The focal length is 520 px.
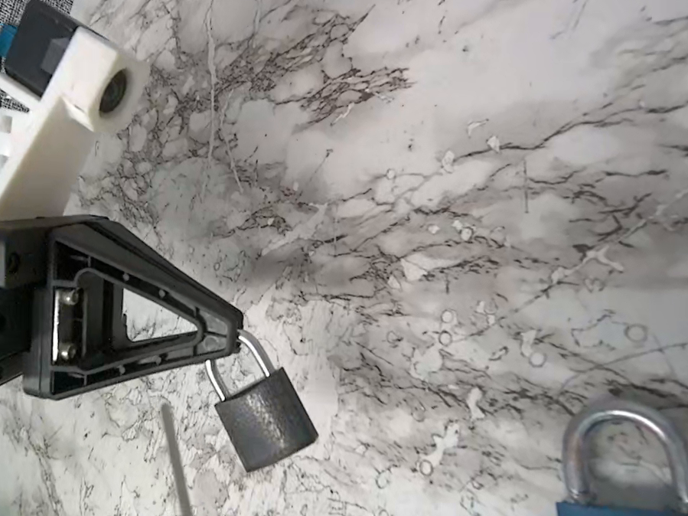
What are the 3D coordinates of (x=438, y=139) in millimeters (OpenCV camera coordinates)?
(38, -49, 245)

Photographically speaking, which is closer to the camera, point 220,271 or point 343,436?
point 343,436

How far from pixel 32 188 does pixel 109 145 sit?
0.944 ft

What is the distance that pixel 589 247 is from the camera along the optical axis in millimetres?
201

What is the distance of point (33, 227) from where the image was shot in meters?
0.167

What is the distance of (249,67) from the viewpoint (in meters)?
0.342

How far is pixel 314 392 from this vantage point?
25.0 centimetres

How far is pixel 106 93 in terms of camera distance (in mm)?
185

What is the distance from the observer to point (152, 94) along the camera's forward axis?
41.9 centimetres

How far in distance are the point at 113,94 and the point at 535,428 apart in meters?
0.193

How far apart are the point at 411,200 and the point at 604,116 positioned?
0.074m

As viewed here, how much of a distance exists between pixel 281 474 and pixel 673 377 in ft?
0.512

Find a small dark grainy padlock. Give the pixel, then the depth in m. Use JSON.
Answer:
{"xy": [267, 426], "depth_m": 0.189}

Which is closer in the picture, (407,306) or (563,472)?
(563,472)

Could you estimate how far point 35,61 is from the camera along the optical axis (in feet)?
0.573

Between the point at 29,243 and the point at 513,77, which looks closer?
the point at 29,243

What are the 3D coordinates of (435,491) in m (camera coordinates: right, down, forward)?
(0.032, 0.082, 0.208)

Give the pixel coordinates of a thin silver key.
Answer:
[175,453]

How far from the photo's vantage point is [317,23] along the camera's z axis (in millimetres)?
311
